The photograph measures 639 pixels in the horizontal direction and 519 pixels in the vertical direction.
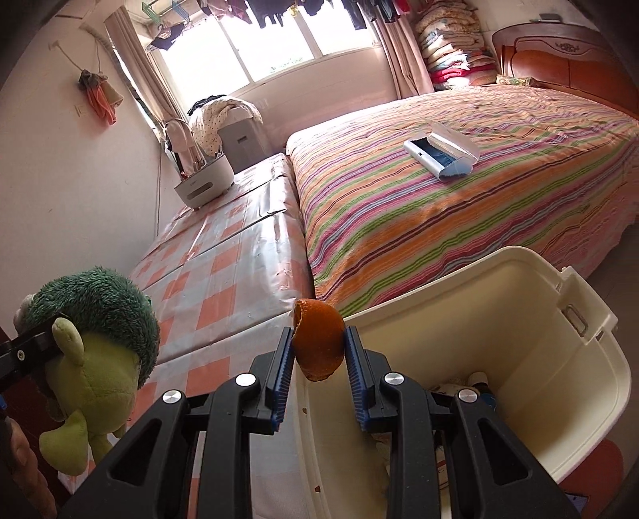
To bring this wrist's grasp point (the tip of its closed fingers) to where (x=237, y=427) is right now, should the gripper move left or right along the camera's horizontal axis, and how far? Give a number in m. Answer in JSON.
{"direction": "left", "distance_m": 0.024}

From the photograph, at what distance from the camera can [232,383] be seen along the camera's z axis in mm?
76

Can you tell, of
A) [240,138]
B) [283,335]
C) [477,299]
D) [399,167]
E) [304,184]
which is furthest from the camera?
[240,138]

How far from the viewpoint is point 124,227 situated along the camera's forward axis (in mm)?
832

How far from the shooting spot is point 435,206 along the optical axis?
0.248 m

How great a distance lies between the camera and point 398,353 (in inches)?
7.38

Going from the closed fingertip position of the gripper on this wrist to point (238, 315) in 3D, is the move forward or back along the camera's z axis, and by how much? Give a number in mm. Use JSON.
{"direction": "forward", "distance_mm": 116}

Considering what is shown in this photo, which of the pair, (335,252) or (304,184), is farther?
(304,184)

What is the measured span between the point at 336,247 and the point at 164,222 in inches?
48.92

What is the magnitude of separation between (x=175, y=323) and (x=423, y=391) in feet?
1.035

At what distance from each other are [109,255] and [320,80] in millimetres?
2494

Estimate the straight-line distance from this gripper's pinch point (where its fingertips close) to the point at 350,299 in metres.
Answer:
0.124

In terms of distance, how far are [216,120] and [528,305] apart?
221.1cm

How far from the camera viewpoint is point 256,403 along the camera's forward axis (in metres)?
0.071

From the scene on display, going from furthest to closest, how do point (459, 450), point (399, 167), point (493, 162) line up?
point (399, 167) > point (493, 162) > point (459, 450)

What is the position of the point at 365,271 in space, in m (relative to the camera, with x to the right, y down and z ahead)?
(0.047, -0.001, 0.249)

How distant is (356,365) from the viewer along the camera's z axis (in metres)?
0.088

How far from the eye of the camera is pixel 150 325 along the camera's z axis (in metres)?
0.124

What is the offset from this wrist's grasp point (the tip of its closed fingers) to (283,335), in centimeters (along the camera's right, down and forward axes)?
(-1.8, -0.6, -1.7)

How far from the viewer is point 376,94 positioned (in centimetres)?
214.5

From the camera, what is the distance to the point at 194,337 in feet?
0.808

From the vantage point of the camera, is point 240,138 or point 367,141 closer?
point 367,141

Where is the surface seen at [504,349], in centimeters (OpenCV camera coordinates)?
(19.2, 8.0, 19.3)

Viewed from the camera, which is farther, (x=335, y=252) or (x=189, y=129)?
(x=189, y=129)

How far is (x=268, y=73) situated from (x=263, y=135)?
2.815ft

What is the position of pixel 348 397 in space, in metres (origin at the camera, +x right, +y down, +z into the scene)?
(0.028, 0.117, 0.208)

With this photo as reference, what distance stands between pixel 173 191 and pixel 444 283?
5.317 ft
